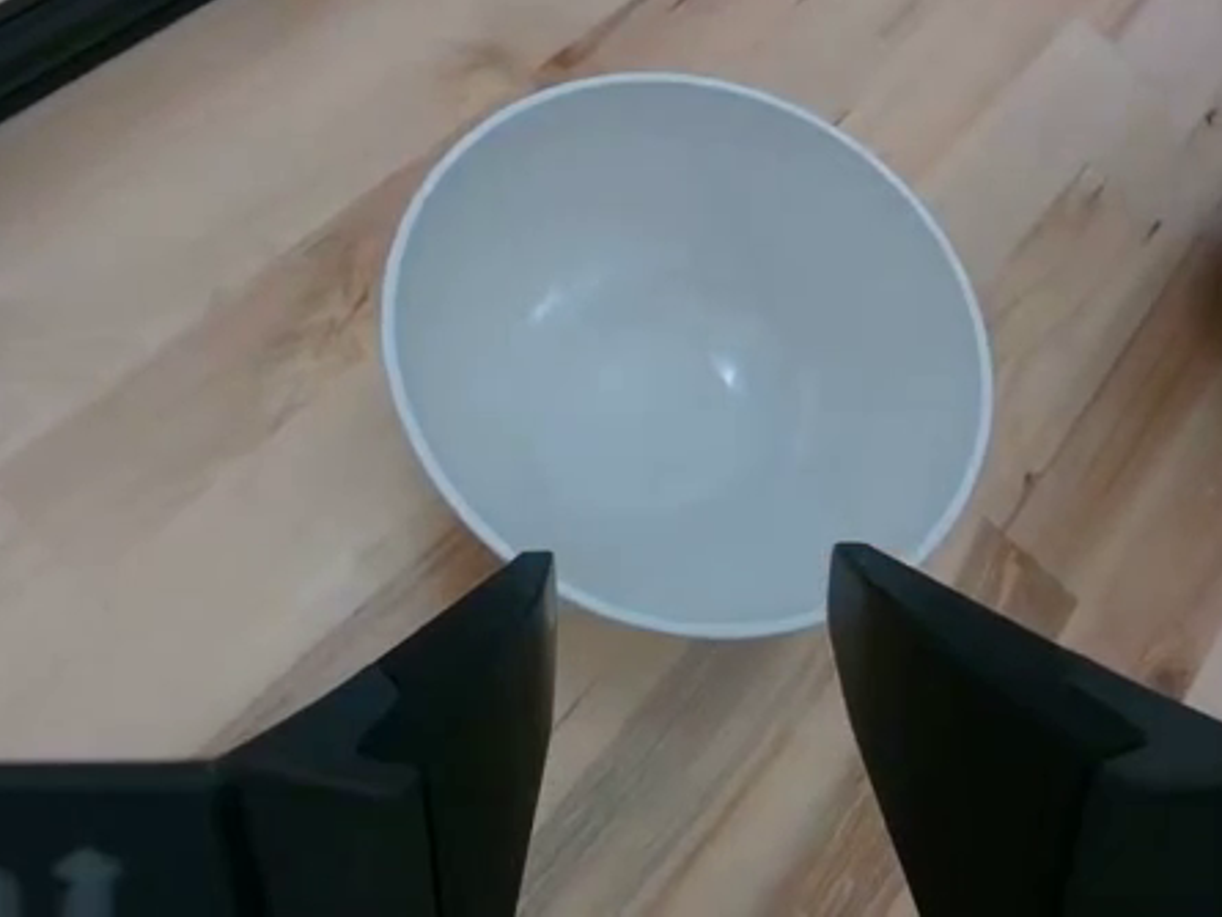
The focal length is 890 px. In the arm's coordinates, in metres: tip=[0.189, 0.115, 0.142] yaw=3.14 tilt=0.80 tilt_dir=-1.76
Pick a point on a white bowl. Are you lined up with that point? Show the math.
White bowl: pixel (687, 344)
Where the gripper would land if it went straight down: (541, 727)
Error right in the picture ≈ 0.042 m
Error up in the picture ≈ 0.116 m
Picture right, in the arm's axes = (cos(yaw), sin(yaw)) = (cos(3.14), sin(3.14)) = (-1.000, 0.002)
Picture up, in the arm's axes = (-sin(yaw), cos(yaw)) = (-0.002, -1.000)
Move = error right × picture right + error up × picture up = 0.042 × (-1.000, 0.002) + 0.116 × (-0.002, -1.000) = (-0.042, -0.116) m
Target = tip + move = (0.189, 0.115) + (-0.042, -0.116) = (0.147, -0.001) m
Distance to move = √((-0.042)² + (-0.116)²) = 0.123 m
Lined up (within 0.02 m)? 0.123 ≥ 0.02, so no
